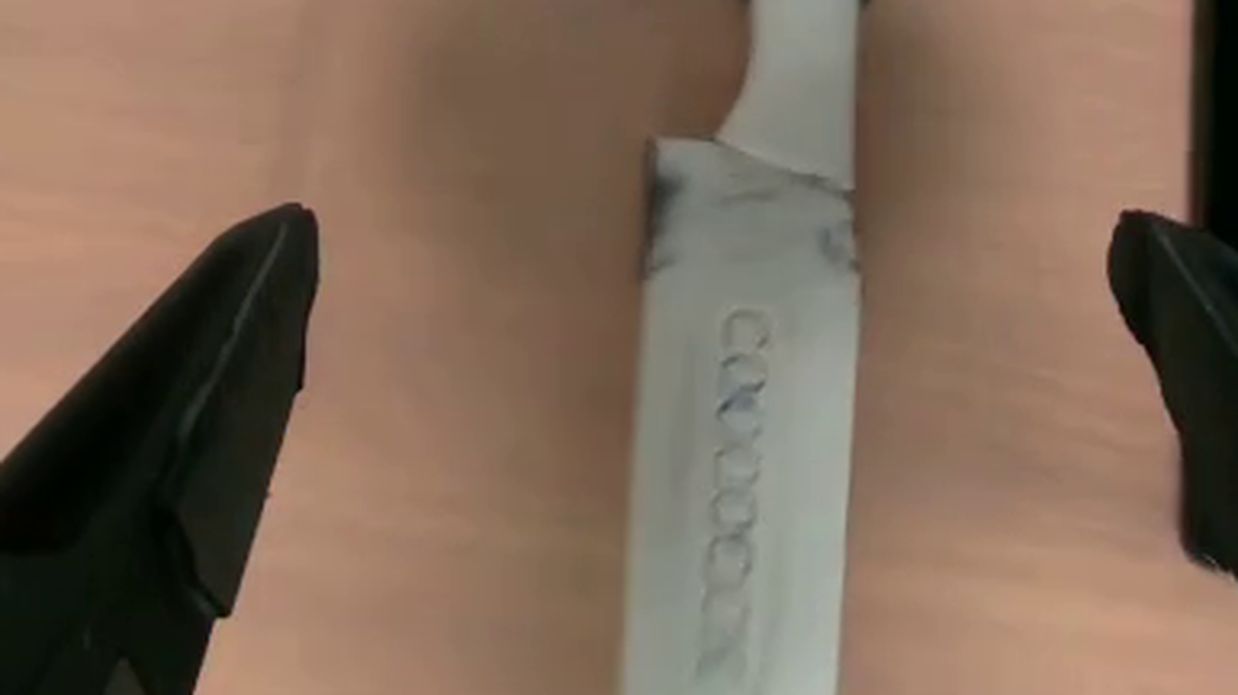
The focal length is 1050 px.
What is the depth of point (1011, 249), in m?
0.24
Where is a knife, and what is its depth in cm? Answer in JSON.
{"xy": [766, 445], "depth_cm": 21.6}
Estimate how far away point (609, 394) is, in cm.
23.3
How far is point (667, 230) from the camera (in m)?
0.23
